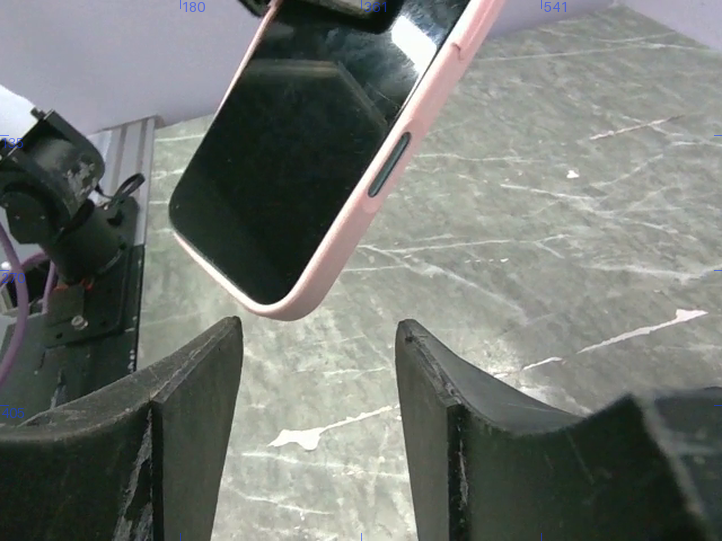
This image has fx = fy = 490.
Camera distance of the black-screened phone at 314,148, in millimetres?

about 136 millimeters

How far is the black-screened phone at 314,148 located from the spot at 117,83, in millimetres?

about 641 millimeters

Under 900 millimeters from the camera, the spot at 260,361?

yes

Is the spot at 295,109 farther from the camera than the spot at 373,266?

no

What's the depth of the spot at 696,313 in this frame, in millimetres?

about 366 millimeters

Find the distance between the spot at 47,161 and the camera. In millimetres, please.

about 381 millimeters

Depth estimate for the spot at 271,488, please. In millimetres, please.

about 318 millimeters

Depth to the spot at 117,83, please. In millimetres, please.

about 647 millimeters

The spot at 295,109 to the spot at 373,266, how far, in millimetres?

about 300 millimeters

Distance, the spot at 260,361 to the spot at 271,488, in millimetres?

about 101 millimeters

